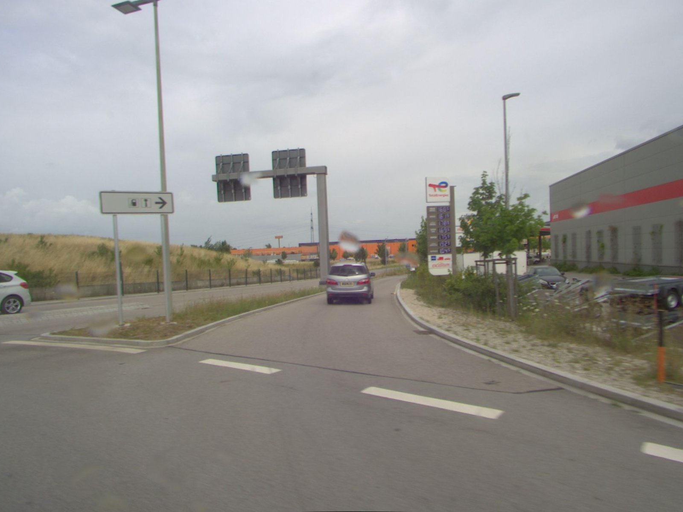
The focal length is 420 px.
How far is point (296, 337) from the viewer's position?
337 inches

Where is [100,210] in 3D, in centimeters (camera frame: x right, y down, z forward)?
(-540, -96, 955)

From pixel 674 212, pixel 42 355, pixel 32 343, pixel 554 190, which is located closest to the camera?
pixel 42 355

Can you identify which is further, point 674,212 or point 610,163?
point 610,163

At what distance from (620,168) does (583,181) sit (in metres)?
6.84

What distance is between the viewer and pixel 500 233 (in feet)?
43.0

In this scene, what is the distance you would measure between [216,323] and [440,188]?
16.5m

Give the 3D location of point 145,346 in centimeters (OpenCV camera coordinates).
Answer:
(-360, 161, 780)

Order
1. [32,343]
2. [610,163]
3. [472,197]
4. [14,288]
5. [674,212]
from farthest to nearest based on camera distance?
[610,163]
[674,212]
[472,197]
[14,288]
[32,343]

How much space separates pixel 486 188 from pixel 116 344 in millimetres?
14750

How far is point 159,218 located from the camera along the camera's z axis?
1013cm

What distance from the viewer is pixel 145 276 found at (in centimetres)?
3632

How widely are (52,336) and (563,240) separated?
45.4 metres

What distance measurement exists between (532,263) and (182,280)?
53.9 m

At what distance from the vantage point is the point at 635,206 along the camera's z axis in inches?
1177

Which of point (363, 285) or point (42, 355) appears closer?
point (42, 355)

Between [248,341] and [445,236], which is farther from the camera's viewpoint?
[445,236]

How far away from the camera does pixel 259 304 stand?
597 inches

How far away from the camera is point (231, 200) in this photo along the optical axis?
28.6m

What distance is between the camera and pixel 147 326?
9.31 meters

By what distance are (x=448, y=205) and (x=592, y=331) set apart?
51.6 feet

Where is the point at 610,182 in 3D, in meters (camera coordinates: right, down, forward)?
(21.82, -5.74, 33.56)

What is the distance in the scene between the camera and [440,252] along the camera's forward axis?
23.6 meters
